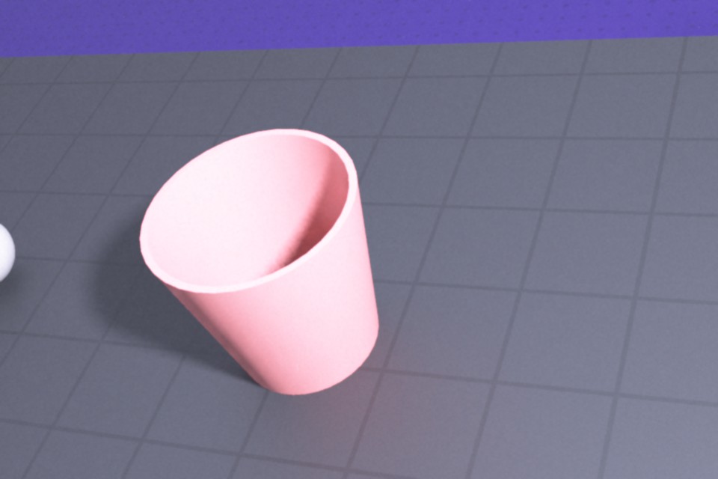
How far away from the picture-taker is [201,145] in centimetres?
60.2

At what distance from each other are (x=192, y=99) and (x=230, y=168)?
0.622ft

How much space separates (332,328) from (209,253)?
72 millimetres

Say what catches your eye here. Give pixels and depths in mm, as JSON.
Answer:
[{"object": "cup", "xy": [259, 233], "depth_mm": 479}]

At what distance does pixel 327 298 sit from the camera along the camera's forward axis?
415 mm

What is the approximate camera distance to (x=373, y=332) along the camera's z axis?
46.3 centimetres

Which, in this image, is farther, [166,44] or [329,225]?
[166,44]

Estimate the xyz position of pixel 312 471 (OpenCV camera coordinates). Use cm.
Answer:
(-1.9, 9.3, 42.9)

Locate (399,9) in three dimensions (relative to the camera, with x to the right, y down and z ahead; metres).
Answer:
(0.072, -0.405, 1.894)

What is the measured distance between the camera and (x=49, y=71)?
70.4cm

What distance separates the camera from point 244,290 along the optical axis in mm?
392

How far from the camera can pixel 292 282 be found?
39.6 centimetres

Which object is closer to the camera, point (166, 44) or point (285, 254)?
point (285, 254)

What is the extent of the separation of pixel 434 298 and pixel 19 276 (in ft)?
0.76

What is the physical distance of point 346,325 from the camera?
43.5cm

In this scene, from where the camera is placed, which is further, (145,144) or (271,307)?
(145,144)

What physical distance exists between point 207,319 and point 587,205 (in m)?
0.18

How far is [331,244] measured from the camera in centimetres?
39.9
